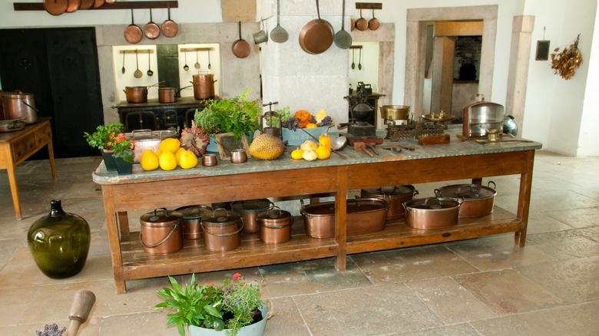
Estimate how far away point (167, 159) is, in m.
3.88
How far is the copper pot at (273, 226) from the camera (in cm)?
431.6
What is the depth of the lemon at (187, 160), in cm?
393.0
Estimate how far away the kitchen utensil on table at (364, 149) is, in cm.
446.5
